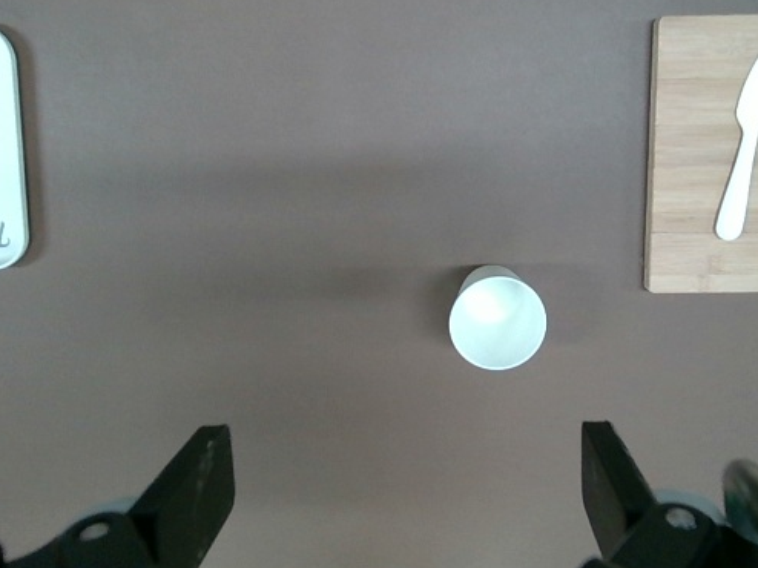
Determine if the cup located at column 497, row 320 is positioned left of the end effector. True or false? false
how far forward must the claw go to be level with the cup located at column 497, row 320 14.1 inches
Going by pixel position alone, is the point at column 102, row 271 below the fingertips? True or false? false
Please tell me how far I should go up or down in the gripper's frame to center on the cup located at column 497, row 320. down by 3.0 inches
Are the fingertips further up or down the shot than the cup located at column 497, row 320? down
